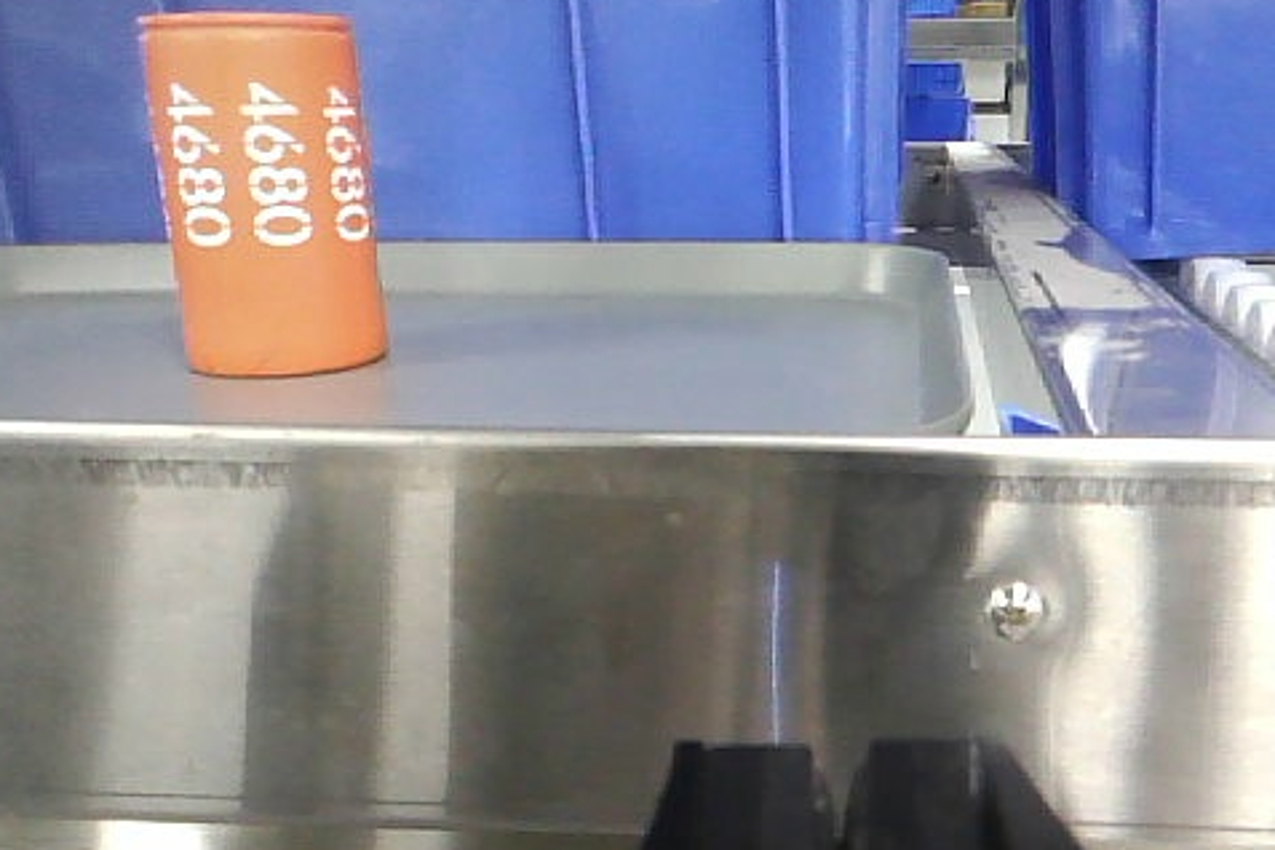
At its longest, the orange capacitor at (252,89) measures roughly 81 millimeters.
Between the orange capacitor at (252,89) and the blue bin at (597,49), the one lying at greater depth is the blue bin.
